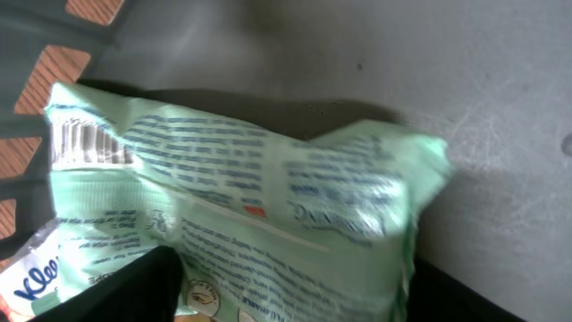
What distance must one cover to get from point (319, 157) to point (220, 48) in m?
0.05

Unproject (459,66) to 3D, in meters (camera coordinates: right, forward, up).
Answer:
(0.047, 0.078, 0.026)

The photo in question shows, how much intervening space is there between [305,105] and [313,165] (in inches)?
0.81

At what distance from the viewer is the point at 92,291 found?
64 millimetres

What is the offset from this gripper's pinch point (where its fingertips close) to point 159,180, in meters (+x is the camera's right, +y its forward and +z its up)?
(-0.042, 0.002, 0.027)

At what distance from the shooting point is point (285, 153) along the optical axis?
8.6cm

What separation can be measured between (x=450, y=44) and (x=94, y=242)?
124 millimetres

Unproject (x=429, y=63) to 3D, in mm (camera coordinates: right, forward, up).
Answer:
(39, 80, 27)

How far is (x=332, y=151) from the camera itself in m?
0.08

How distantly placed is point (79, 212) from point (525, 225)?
5.50 inches

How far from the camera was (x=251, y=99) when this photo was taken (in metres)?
0.10

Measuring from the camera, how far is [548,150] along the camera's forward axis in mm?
77

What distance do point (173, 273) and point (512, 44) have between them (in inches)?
4.63

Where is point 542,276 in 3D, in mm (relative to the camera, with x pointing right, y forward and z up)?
(75, 85, -34)

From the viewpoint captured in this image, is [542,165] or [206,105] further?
[206,105]

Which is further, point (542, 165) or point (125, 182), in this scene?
point (125, 182)

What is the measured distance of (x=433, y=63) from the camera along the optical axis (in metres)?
0.08

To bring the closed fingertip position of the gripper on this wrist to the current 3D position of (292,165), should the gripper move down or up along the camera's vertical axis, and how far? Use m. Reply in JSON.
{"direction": "up", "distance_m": 0.032}

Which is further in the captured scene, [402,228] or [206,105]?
[206,105]

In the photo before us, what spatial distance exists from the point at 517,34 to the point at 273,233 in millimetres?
83

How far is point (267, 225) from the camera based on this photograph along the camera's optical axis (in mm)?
87

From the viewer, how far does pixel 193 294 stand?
0.09 m

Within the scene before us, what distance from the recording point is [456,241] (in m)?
0.09

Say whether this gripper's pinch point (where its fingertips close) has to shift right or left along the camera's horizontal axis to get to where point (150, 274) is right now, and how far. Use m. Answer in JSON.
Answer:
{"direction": "left", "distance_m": 0.037}

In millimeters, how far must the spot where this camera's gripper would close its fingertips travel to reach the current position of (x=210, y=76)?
67
